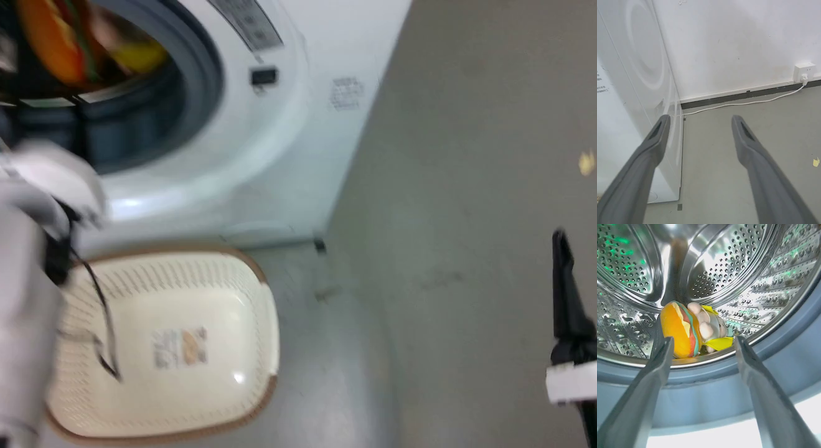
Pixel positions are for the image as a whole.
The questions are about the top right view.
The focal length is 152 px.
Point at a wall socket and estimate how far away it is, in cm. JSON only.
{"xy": [805, 71], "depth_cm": 79.3}
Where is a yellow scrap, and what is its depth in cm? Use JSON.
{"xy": [816, 162], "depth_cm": 53.6}
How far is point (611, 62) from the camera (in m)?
0.24
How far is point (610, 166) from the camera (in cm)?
36.7
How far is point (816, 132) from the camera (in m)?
0.63
